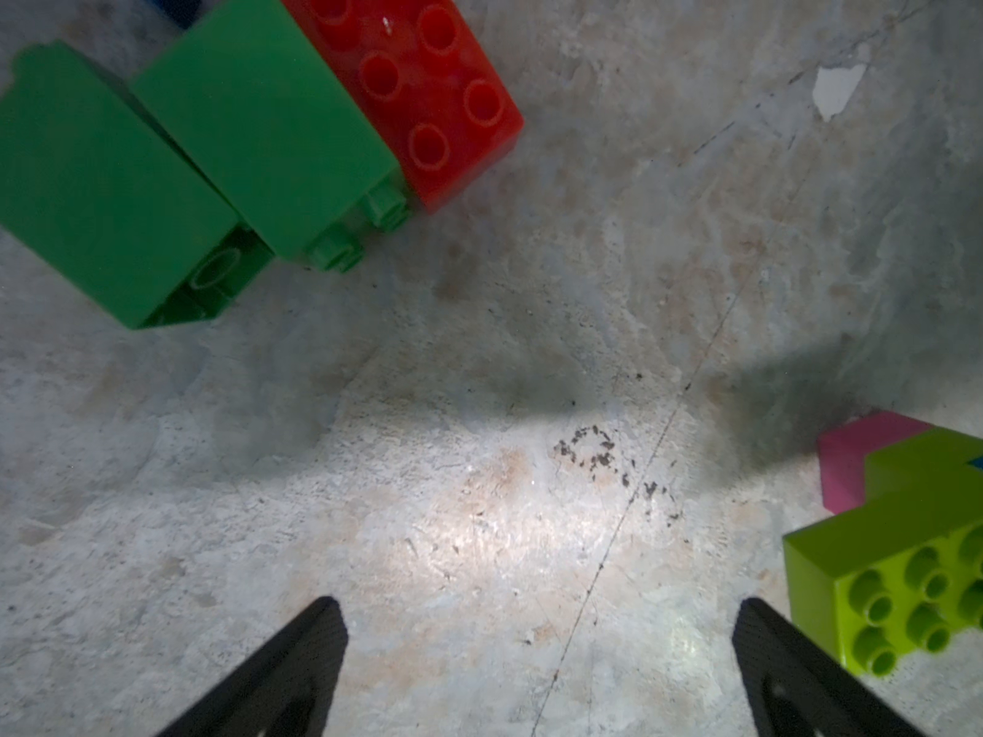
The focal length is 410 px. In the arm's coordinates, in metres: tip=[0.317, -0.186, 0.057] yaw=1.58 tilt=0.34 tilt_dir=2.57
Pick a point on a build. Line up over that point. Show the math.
Build: pixel (902, 575)
Going straight down, the gripper lands at: (512, 506)
Error right in the image ≈ 0.093 m
Error up in the image ≈ 0.001 m
Image right, in the arm's axes = (cos(yaw), sin(yaw)) = (cos(1.58), sin(1.58)) = (-0.009, 1.000)
Image up, in the arm's axes = (-sin(yaw), cos(yaw)) = (-1.000, -0.009)
Move = error right × image right + error up × image up = 0.093 × (-0.009, 1.000) + 0.001 × (-1.000, -0.009) = (-0.002, 0.093) m
Goal = tip + move = (0.317, -0.186) + (-0.002, 0.093) = (0.315, -0.093) m
Length of the move = √((-0.002)² + 0.093²) = 0.093 m
Lined up before the move (within 0.02 m)? 0.093 ≥ 0.02, so no
